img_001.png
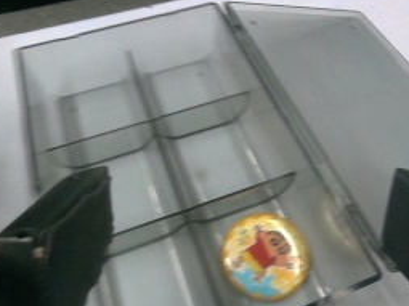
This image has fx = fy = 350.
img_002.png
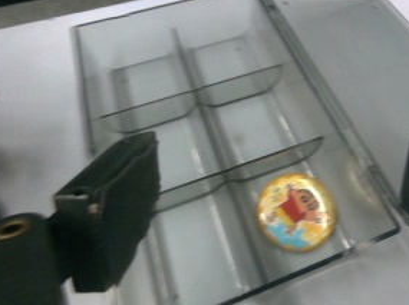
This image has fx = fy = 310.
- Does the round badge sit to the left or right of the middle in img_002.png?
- right
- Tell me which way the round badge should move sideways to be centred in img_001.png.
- left
